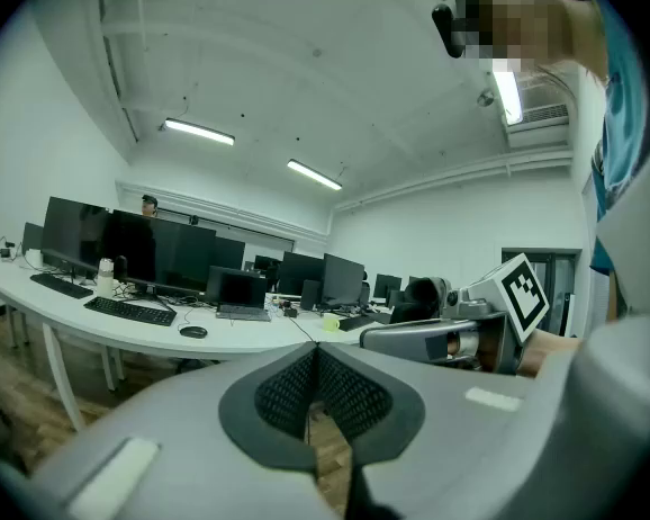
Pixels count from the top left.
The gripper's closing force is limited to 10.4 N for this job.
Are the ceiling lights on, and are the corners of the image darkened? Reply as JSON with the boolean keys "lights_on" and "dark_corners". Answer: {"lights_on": true, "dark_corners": true}
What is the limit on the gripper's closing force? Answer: The closing force is limited to 10.4 N.
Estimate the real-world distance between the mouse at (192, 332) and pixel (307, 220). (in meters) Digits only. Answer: 3.90
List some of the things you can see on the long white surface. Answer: Monitors, keyboards, a laptop, a mouse, a bottle, cables
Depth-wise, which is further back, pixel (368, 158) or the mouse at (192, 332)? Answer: pixel (368, 158)
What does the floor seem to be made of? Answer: Wood or wood-look planks
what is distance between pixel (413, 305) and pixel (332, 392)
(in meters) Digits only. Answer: 0.90
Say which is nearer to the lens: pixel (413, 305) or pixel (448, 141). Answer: pixel (413, 305)
